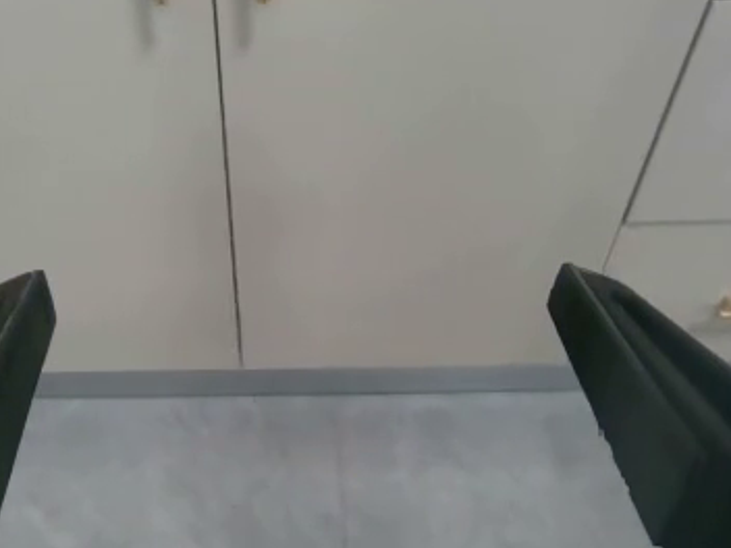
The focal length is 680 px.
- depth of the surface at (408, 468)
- Roughly 0.871 m
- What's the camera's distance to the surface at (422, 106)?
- Roughly 0.643 m
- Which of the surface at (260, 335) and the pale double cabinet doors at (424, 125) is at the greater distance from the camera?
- The surface at (260, 335)
